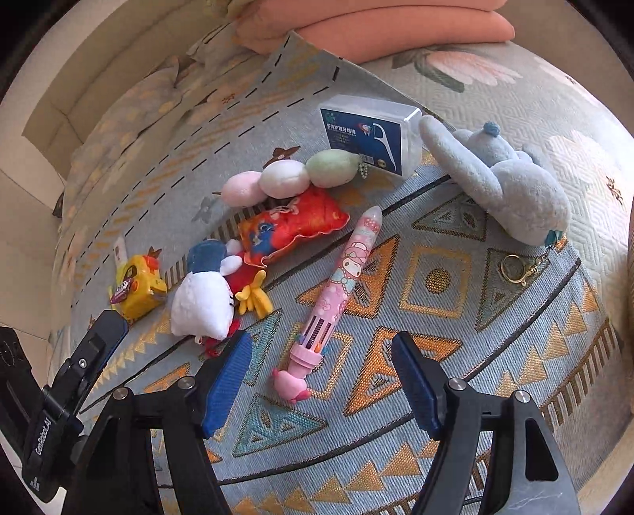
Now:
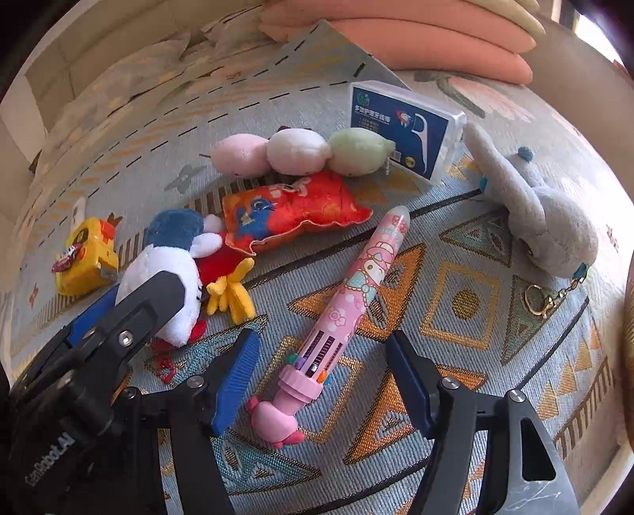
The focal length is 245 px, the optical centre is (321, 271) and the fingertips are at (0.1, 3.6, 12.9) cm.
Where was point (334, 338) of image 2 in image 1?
[324, 319]
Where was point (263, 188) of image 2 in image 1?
[266, 212]
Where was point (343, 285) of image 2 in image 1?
[329, 280]
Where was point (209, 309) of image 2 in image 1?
[241, 310]
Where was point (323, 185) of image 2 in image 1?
[309, 202]
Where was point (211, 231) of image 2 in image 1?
[232, 253]
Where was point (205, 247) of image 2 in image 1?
[230, 266]
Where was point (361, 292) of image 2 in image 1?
[341, 284]
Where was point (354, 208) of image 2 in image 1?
[335, 216]
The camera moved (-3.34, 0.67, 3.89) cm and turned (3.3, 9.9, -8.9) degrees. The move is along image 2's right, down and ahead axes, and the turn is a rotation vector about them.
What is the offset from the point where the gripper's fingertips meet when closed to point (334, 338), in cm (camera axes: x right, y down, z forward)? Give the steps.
Same point in image 1: (324, 319)
Lens distortion: small
With the camera's turn undone = (324, 319) rotated by (-3.3, -9.9, 8.9) degrees = (272, 331)
Shift in x = 272 - 334 = -62 px
Pixels from centre = 272 - 321 = -49 px
Depth = (focal length * move right - pixels from centre * move ahead) / shift = (245 * (-3.34) - (-49) * 3.89) / (-62) = (-818.3 - (-190.61)) / (-62) = -627.69 / (-62) = 10.1 cm
Right of the camera = (x - centre x) * depth / focal length = (334 - 321) * 10.1 / 245 = 0.5 cm
Down from the camera = (y - centre y) * depth / focal length = (338 - 271) * 10.1 / 245 = 2.8 cm
From the fingertips = (right, down, depth) - fingertips = (0.5, 2.8, 10.1) - (0.1, 3.6, 12.9) = (0.4, -0.8, -2.8) cm
Is that point where the fingertips would close? maybe
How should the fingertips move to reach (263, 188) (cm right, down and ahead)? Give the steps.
Same point in image 1: (266, 212)
Lens distortion: small
With the camera's turn undone = (266, 212) rotated by (-3.3, -9.9, 8.9) degrees = (230, 213)
Shift in x = 230 - 263 = -33 px
Pixels from centre = 230 - 321 = -91 px
Depth = (focal length * move right - pixels from centre * move ahead) / shift = (245 * (-3.34) - (-91) * 3.89) / (-33) = (-818.3 - (-353.99)) / (-33) = -464.31 / (-33) = 14.1 cm
Right of the camera ~ -3.6 cm
Down from the camera ~ -5.1 cm
From the fingertips = (right, down, depth) - fingertips = (-3.6, -5.1, 14.1) - (0.1, 3.6, 12.9) = (-3.7, -8.7, 1.2) cm
Is that point where the fingertips would close? no
